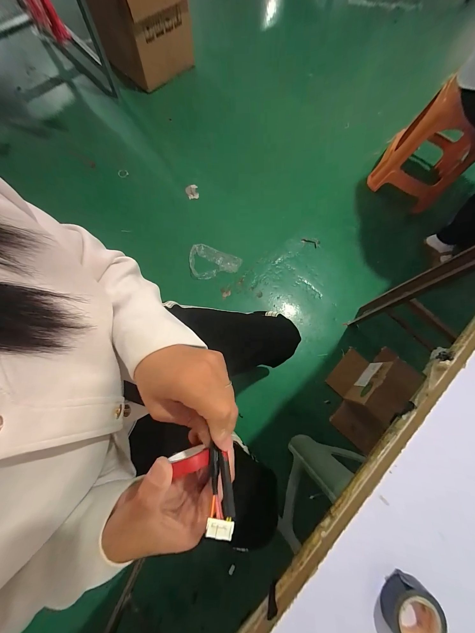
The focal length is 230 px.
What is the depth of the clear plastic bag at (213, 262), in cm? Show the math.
Edge pixels: (189, 254), (236, 272)
Actual size ≈ 25.0 cm
Size in the image = √((236 - 189)² + (272 - 254)²) = 50 px
Depth = focal length · actual size / size in the image = 230 · 25.0 / 50 = 115.0 cm
